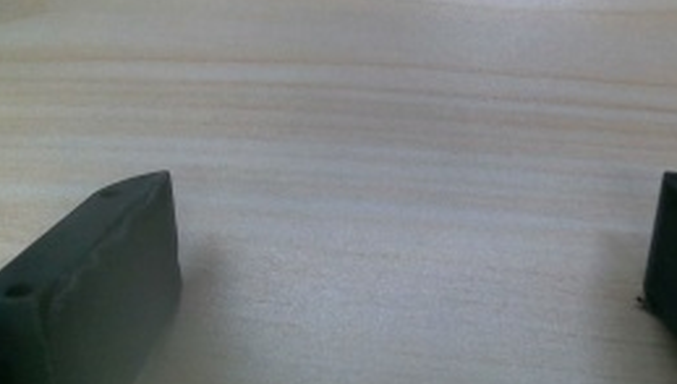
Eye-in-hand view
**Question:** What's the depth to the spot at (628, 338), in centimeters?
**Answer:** About 9.5 cm.

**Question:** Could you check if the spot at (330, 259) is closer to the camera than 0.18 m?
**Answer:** Yes.

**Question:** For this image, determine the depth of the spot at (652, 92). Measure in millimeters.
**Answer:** About 117 mm.

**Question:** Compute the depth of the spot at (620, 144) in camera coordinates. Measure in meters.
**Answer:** It's about 0.112 m away.

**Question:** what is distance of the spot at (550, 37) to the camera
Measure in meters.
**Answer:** It's 0.125 m away.

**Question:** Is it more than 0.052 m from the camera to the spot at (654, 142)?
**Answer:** Yes.

